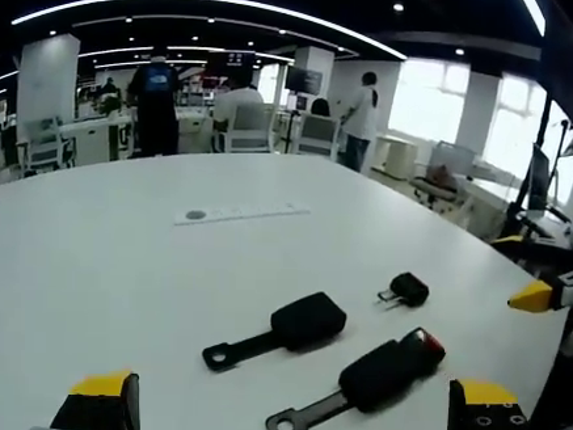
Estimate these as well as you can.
Which is farther out, the spot at pixel x=193, y=269 or the spot at pixel x=194, y=353? Use a full sentence.
Looking at the spot at pixel x=193, y=269 and the spot at pixel x=194, y=353, the one further back is the spot at pixel x=193, y=269.
Tell me the distance between the spot at pixel x=144, y=164 and the spot at pixel x=106, y=116. Use centimetres. Use a full sentence.
The direct distance between the spot at pixel x=144, y=164 and the spot at pixel x=106, y=116 works out to 309.5 cm.
What distance is the spot at pixel x=252, y=384 from the camera at? Use centimetres. Use a full sentence.
By my estimate, the spot at pixel x=252, y=384 is 22.5 cm from the camera.
I need to know: is the spot at pixel x=333, y=262 nearer the camera than the spot at pixel x=144, y=164 is?
yes
Nearer to camera: the spot at pixel x=106, y=116, or the spot at pixel x=401, y=180? Use a full sentence.
Between the spot at pixel x=106, y=116 and the spot at pixel x=401, y=180, the lens is nearest to the spot at pixel x=106, y=116.
